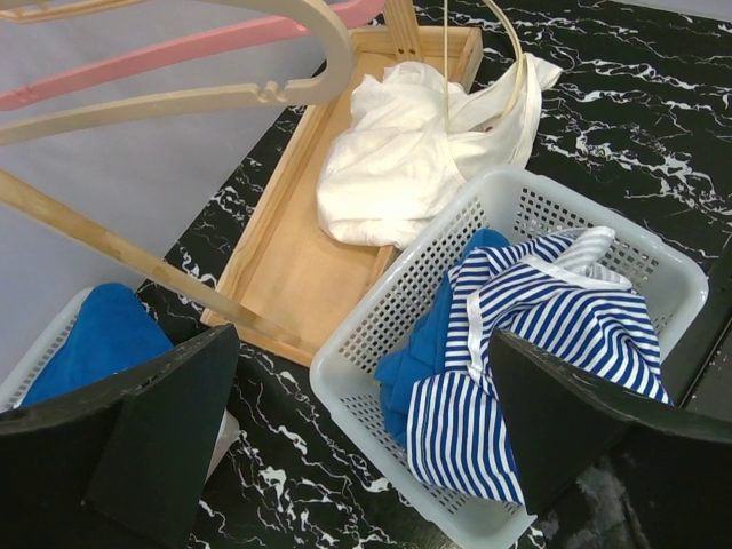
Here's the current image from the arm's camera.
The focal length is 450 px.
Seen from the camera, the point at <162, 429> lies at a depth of ten centimetres.
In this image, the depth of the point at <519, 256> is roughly forty-four centimetres.
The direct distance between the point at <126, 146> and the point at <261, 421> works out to forty-three centimetres.
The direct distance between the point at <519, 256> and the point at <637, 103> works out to thirty-six centimetres.
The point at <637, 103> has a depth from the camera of sixty-one centimetres.
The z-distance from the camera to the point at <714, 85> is fifty-nine centimetres.
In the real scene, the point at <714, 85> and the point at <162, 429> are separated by seventy-six centimetres, point to point.
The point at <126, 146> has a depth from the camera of sixty-three centimetres.
